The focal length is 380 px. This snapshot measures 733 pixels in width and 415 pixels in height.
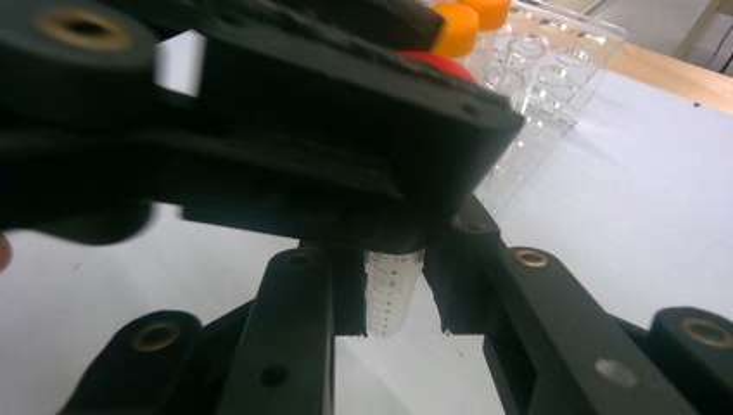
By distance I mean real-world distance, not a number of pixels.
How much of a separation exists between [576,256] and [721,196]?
11.6 cm

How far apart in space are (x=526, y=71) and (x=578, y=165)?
5.27 inches

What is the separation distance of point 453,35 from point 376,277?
89mm

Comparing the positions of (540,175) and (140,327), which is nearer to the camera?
(140,327)

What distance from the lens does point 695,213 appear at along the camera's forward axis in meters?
0.231

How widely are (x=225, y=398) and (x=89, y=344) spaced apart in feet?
0.591

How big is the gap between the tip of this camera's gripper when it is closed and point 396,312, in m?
0.039

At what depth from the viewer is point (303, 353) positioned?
61 millimetres

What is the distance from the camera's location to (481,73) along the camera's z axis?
153mm

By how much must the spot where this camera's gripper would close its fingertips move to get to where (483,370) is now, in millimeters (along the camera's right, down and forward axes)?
(46, 71, 64)

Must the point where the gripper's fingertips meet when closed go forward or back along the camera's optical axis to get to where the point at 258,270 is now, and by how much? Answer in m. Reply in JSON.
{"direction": "forward", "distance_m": 0.097}

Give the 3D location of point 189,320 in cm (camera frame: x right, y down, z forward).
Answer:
(-3.4, 2.2, 7.1)

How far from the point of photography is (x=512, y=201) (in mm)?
237

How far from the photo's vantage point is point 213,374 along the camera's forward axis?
0.237ft

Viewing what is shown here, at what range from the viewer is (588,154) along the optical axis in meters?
0.262

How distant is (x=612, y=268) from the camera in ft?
0.684

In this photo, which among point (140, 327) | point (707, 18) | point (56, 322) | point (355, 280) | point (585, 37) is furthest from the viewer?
point (707, 18)

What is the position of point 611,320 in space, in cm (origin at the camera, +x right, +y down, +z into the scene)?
(4.4, 2.1, 6.7)

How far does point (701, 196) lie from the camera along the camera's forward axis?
9.42 inches

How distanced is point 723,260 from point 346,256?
0.784 feet

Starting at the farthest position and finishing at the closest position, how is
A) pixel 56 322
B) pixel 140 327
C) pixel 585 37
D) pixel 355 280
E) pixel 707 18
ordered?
pixel 707 18 → pixel 585 37 → pixel 56 322 → pixel 355 280 → pixel 140 327

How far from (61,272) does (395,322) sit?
19.4 centimetres

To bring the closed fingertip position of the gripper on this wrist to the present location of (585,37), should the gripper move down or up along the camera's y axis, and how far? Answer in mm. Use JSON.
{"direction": "up", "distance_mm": 108}

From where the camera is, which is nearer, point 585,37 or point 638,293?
point 638,293

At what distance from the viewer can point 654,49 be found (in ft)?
5.258

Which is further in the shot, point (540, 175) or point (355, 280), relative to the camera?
point (540, 175)

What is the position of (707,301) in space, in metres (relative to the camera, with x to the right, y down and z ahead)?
(0.180, 0.050, 0.197)
